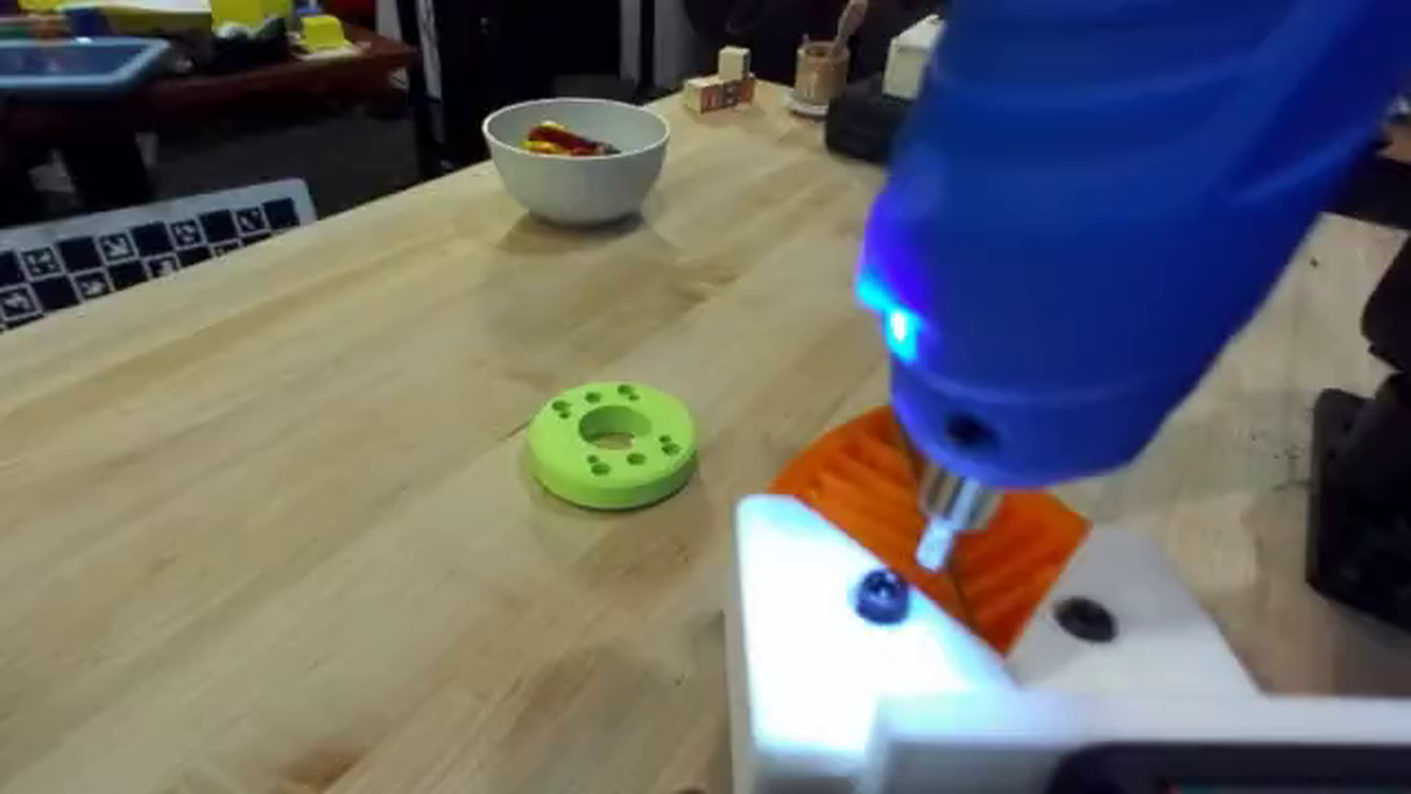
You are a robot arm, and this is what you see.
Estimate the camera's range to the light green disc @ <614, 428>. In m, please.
Roughly 0.442m.
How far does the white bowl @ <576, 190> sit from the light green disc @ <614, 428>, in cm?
Just about 25.3cm.
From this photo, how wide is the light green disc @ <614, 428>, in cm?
Maybe 8.5cm.
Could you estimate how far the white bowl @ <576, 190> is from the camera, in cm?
About 61.6cm.
